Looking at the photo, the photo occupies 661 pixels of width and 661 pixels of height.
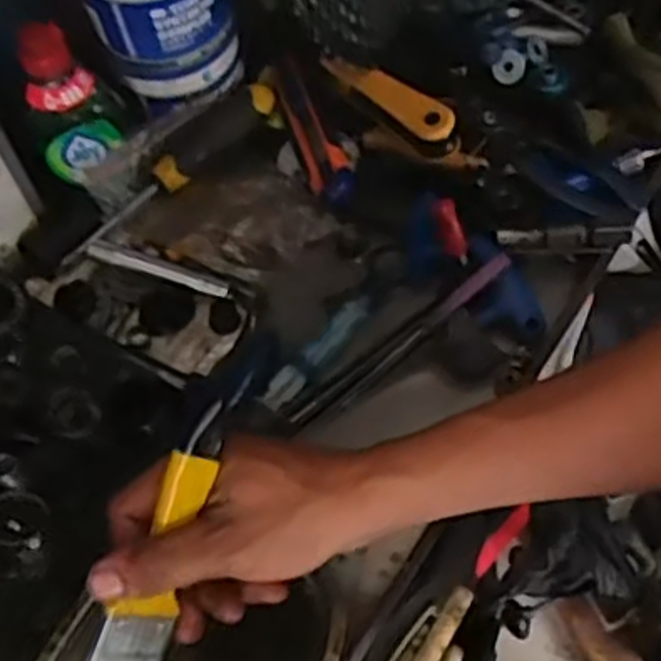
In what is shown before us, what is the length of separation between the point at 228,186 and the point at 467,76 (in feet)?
0.639

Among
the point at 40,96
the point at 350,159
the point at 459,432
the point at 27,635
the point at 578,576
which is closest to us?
the point at 459,432

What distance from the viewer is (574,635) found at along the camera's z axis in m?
1.327

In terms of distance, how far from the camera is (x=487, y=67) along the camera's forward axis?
68.7 cm

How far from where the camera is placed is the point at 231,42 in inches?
28.54

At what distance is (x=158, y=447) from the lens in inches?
24.50

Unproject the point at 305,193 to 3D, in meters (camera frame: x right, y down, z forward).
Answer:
(-0.017, -0.101, 0.712)

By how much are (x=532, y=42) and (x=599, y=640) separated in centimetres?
91.8

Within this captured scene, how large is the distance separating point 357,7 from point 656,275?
75.0cm

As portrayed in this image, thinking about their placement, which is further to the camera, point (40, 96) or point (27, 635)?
point (40, 96)

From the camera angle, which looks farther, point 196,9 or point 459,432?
point 196,9

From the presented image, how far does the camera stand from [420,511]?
0.443 metres

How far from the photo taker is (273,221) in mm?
714

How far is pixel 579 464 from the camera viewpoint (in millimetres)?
431

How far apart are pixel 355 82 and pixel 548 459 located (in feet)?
1.220

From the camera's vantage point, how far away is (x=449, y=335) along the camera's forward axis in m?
0.639

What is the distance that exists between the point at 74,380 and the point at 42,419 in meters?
0.033

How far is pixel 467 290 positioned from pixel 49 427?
300mm

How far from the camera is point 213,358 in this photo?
678 millimetres

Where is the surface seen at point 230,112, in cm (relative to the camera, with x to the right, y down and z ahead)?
(-7.5, -16.6, 74.2)

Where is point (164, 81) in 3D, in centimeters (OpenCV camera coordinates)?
(-11.8, -18.0, 70.7)

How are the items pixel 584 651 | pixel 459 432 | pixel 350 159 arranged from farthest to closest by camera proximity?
pixel 584 651 → pixel 350 159 → pixel 459 432
